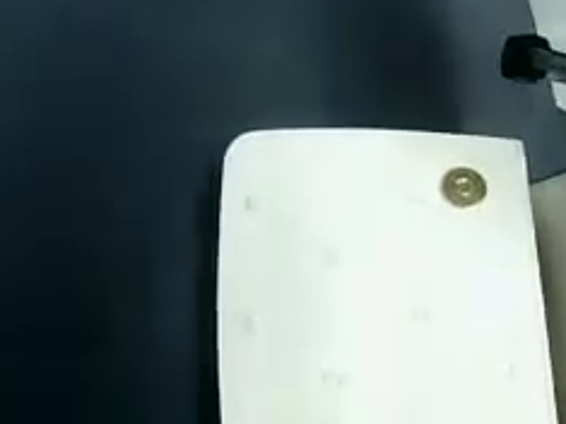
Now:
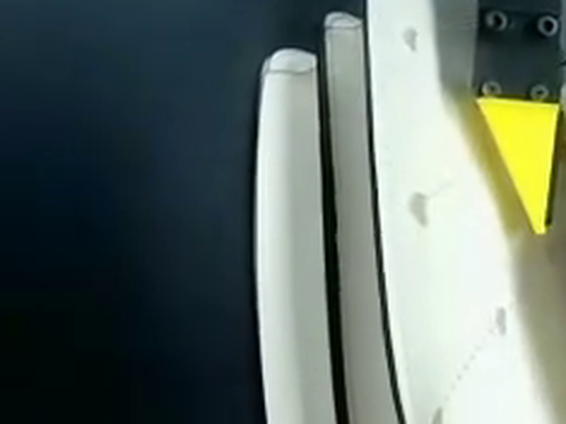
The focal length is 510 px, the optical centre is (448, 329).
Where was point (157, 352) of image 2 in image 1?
[159, 378]
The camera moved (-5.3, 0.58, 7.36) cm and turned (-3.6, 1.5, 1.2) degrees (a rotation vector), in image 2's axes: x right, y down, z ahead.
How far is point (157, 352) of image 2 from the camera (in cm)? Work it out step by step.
Same point in image 1: (159, 378)
Lens distortion: too large to triangulate
Depth ≈ 11.6 cm
